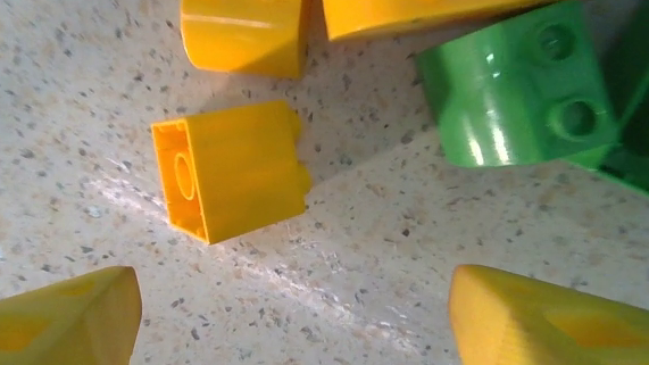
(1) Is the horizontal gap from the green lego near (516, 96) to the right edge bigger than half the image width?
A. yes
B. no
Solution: B
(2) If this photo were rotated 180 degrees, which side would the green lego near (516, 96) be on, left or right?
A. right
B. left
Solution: B
